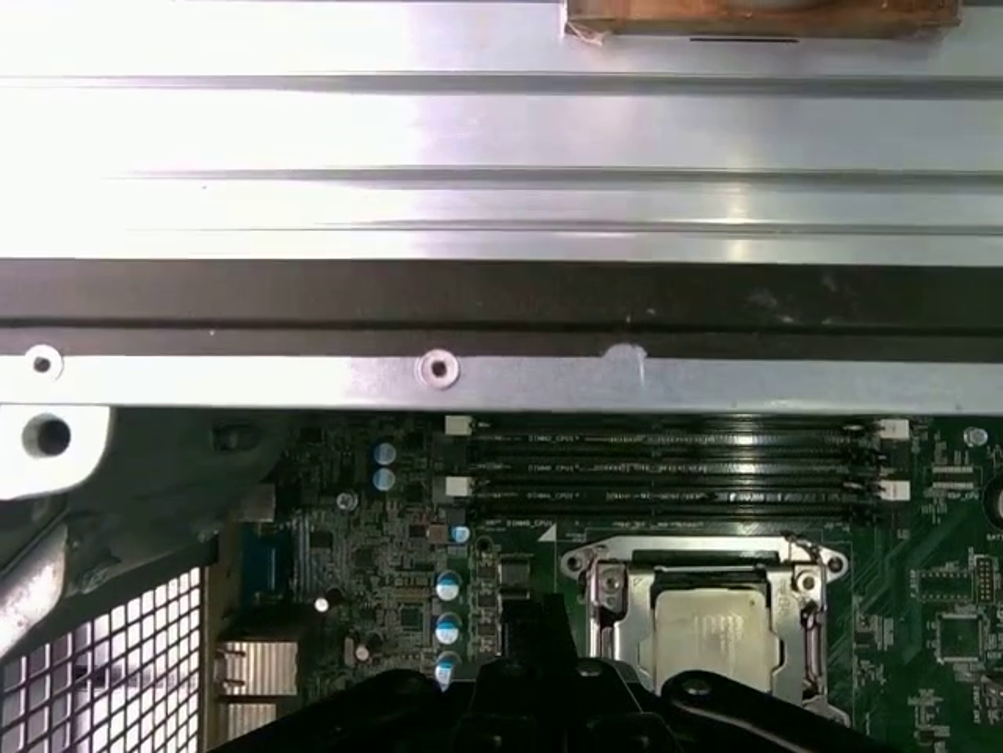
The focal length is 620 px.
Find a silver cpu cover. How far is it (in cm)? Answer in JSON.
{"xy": [726, 604], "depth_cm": 21.3}
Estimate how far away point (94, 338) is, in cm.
7.8
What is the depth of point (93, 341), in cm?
7.8
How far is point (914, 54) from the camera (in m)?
0.254
